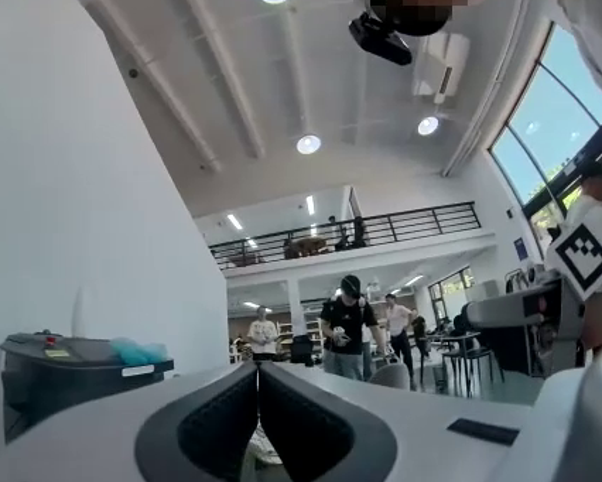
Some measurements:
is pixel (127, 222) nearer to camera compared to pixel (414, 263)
yes
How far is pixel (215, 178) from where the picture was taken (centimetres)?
573 cm
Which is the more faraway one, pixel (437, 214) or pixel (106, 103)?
pixel (437, 214)
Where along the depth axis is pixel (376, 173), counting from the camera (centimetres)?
562 cm
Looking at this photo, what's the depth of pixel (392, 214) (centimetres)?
513 cm
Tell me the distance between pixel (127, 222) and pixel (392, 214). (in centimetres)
520 cm
